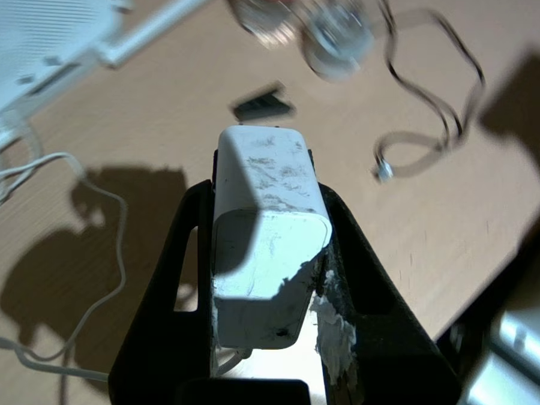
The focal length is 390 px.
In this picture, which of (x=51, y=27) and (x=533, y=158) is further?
(x=533, y=158)

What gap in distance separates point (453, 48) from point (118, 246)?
48.2cm

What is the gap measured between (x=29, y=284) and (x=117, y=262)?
3.66 inches

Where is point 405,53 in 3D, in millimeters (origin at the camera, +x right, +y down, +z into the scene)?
(171, -189, 522)

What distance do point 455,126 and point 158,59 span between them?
36.8cm

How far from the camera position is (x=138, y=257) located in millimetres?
399

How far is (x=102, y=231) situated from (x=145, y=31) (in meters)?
0.245

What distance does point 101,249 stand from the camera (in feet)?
1.302

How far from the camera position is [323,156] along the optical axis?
1.520ft

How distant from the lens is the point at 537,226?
1.524 ft

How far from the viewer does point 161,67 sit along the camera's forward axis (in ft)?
1.547

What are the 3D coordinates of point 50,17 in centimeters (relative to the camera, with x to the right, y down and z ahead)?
(-23.1, -19.6, 39.1)

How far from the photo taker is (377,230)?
43.9 centimetres

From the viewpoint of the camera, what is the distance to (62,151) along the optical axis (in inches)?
16.80

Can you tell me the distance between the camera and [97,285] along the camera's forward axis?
0.385 meters

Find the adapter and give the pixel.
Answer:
[269, 230]

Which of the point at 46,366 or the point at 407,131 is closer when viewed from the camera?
the point at 46,366

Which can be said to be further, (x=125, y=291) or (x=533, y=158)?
(x=533, y=158)
